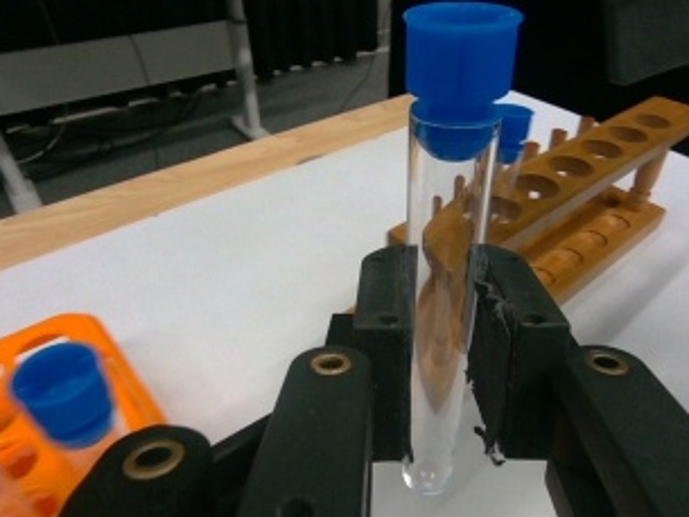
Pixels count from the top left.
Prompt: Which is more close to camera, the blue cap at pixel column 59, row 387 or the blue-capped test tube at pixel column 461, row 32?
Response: The blue-capped test tube is closer.

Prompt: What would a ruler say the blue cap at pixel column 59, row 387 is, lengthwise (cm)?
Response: 2.2 centimeters end to end.

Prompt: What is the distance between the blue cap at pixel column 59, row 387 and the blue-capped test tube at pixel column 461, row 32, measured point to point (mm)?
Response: It comes to 98 millimeters.

